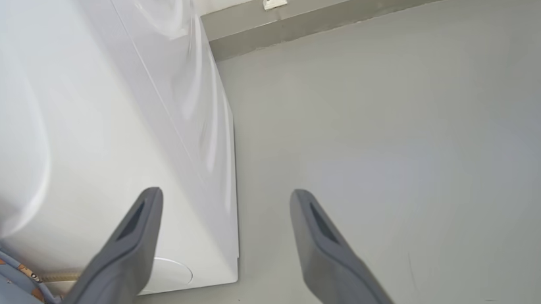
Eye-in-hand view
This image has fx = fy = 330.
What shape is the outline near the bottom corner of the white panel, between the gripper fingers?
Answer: Round
The spot at (427, 53) and the spot at (128, 112): which is further from the camera?
Answer: the spot at (427, 53)
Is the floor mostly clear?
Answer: Yes, mostly clear
Checking: how far is the spot at (424, 151) from my camera right now?
Answer: 55.4cm
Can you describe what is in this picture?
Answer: Two grey gripper fingers point over a plain grey floor, with a large white appliance on the left and a baseboard along the wall at the top.
For this image, is the camera closer to the spot at (235, 111) or not, when compared with the machine at (91, 74)? Return a boolean.
Answer: false
